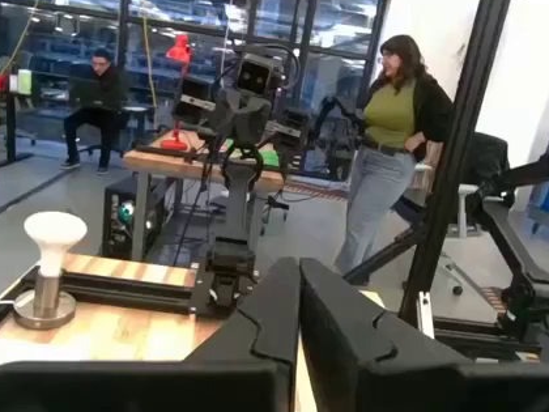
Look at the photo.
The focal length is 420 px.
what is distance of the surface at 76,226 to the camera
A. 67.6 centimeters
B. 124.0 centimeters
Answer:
A
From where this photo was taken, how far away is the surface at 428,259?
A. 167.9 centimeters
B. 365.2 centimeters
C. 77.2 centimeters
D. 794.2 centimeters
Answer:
C
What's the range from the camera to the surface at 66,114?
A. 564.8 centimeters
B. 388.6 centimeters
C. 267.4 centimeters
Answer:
B
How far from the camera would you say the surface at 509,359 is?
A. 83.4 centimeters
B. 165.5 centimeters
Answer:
A
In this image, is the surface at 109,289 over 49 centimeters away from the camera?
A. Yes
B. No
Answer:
A
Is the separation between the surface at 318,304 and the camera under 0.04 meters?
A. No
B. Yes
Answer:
A
